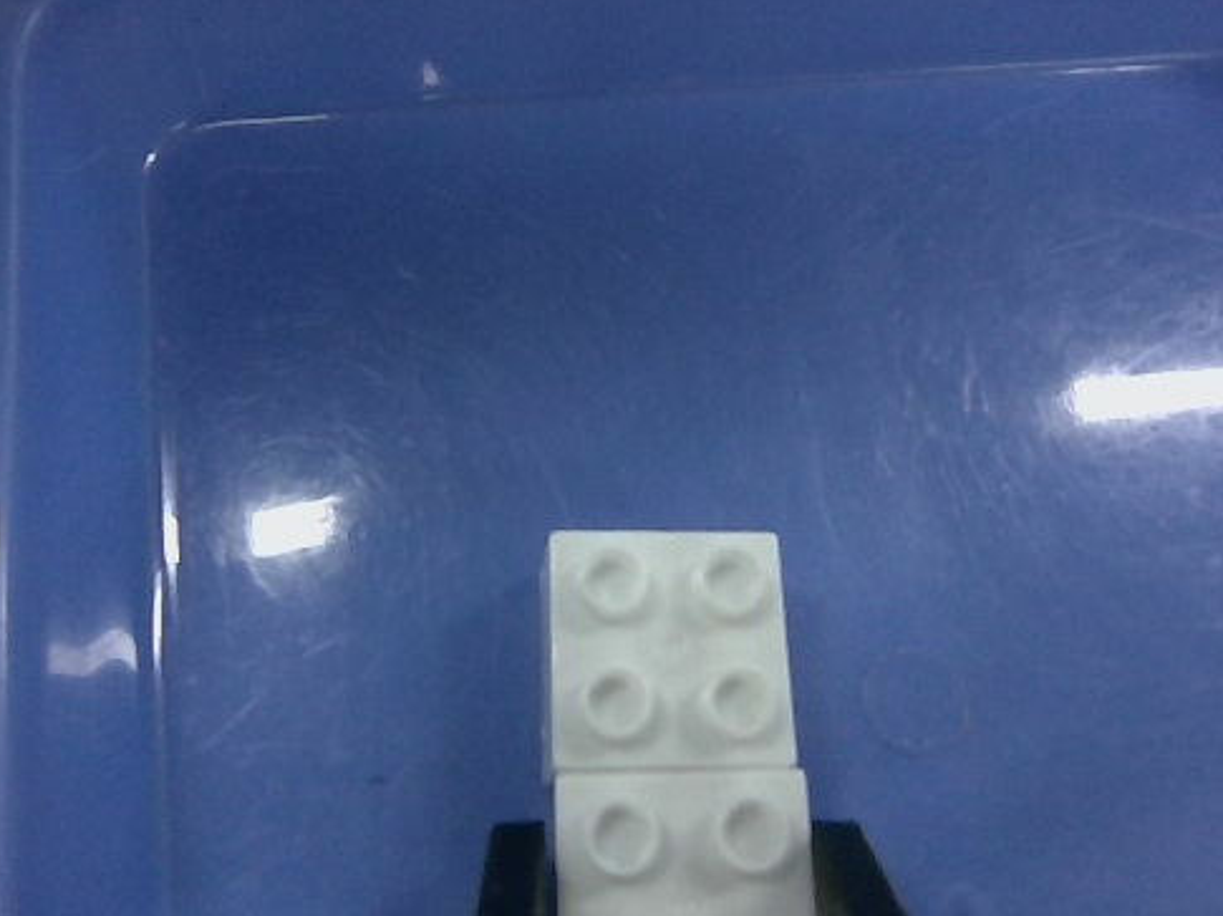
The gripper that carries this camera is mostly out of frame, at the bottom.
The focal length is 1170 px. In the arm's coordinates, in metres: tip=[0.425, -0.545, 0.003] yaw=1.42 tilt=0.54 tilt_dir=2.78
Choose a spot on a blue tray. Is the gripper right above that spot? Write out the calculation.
Blue tray: at (387, 230)
Where the gripper would land: (676, 894)
Error right in the image ~ -0.044 m
Error up in the image ~ 0.106 m
Image right, in the arm's axes = (cos(yaw), sin(yaw)) = (cos(1.42), sin(1.42)) = (0.150, 0.989)
Image up, in the arm's axes = (-sin(yaw), cos(yaw)) = (-0.989, 0.150)
Move = error right * image right + error up * image up = -0.044 * (0.150, 0.989) + 0.106 * (-0.989, 0.150) = (-0.111, -0.028) m
Goal = tip + move = (0.425, -0.545) + (-0.111, -0.028) = (0.314, -0.573) m
Length of the move = sqrt((-0.111)**2 + (-0.028)**2) = 0.114 m
Lined up (within 0.02 m)? 0.114 >= 0.02, so no
